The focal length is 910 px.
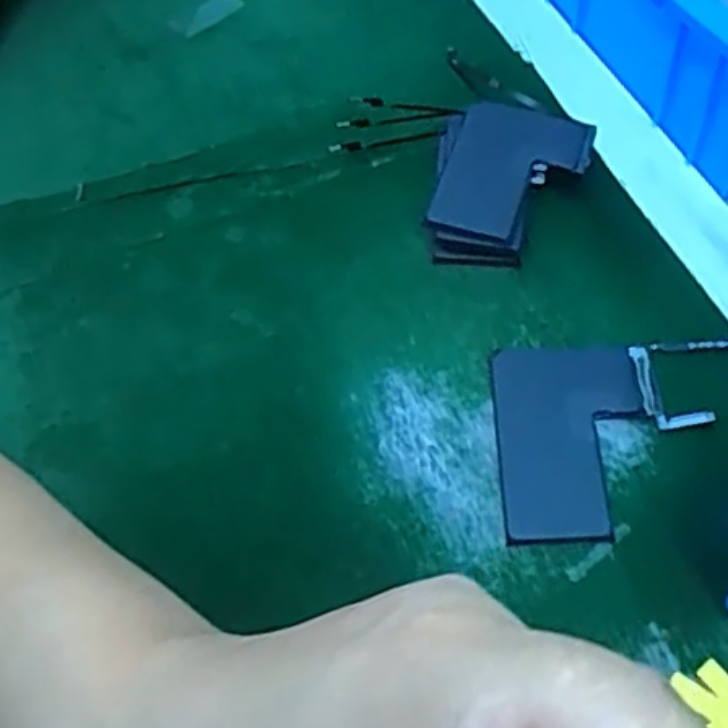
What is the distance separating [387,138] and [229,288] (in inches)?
4.14

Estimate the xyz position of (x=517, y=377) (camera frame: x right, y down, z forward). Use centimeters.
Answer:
(6.0, 0.4, 34.9)

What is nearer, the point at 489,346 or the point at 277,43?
the point at 489,346

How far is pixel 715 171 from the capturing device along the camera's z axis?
1.274 feet

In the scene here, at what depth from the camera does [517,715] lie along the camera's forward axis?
0.169 metres

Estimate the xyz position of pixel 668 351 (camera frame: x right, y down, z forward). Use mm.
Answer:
(121, -6, 351)

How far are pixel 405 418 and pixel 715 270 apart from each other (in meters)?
0.150

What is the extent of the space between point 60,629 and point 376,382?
0.525 feet

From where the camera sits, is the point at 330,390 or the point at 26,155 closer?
the point at 330,390

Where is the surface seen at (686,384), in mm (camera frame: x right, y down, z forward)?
(124, 7, 342)

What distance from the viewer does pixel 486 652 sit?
173 millimetres

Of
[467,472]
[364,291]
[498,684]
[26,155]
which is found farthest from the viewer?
[26,155]

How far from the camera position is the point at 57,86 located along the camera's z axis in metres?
0.452

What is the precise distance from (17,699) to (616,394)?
0.220 metres

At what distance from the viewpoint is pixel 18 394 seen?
359 mm

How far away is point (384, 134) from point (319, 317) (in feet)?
0.338

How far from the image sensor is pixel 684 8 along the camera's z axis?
356mm

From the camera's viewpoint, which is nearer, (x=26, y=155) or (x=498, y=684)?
(x=498, y=684)

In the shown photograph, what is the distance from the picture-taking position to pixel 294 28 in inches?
18.55

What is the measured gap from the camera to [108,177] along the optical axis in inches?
16.37

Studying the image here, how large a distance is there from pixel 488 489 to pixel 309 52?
25.3 centimetres

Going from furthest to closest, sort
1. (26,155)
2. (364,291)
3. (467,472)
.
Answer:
1. (26,155)
2. (364,291)
3. (467,472)

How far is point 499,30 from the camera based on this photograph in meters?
0.459
